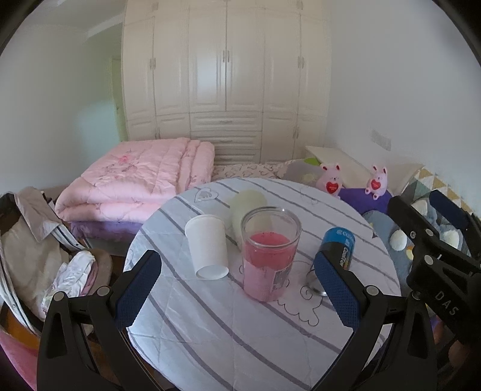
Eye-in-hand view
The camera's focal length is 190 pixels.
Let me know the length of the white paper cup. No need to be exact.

11 cm

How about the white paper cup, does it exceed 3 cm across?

yes

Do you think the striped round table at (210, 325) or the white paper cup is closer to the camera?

the striped round table

